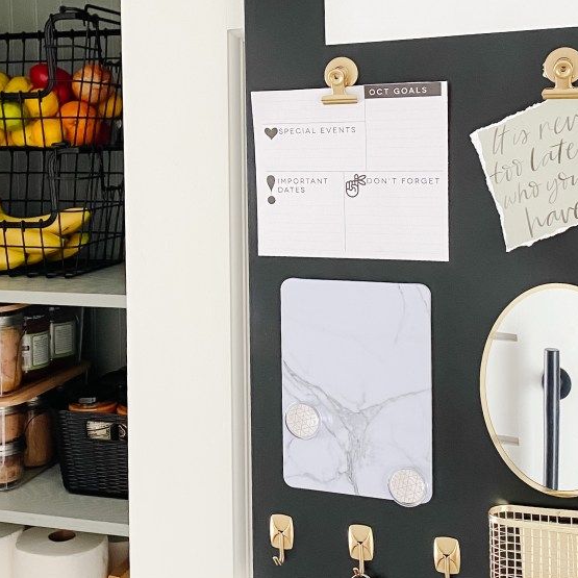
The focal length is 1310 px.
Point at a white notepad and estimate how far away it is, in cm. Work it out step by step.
Pixel: (352, 172)
Edge pixels: (256, 174), (446, 172)
Apparent size = √((446 − 256)² + (174 − 172)²) = 190 px
Real size ≈ 16.4 cm
Depth = focal length × real size / apparent size = 1310 × 16.4 / 190 = 113.1 cm
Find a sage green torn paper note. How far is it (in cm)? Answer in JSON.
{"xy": [575, 162], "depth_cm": 107.2}
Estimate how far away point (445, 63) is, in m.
1.108
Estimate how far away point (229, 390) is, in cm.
119.2
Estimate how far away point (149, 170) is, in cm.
121.9
